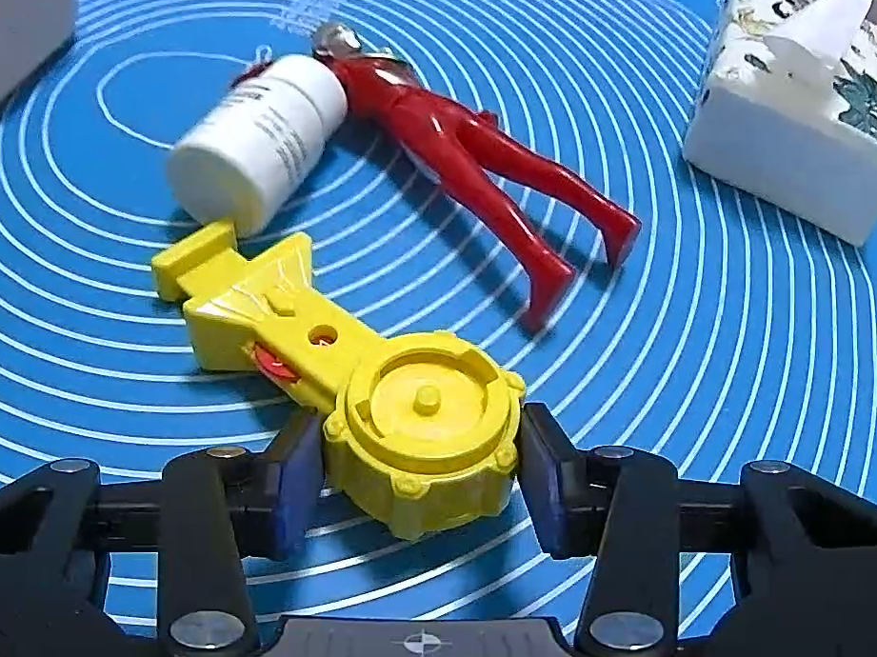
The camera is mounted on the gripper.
A pointer held at the white bottle @ column 237, row 165 should indicate the yellow toy launcher. Which way in the image does it aim horizontally, right or left?
A: right
B: left
Answer: A
Would it be wrong to deny that the white bottle @ column 237, row 165 is to the right of the yellow toy launcher, from the camera's perspective?
A: yes
B: no
Answer: B
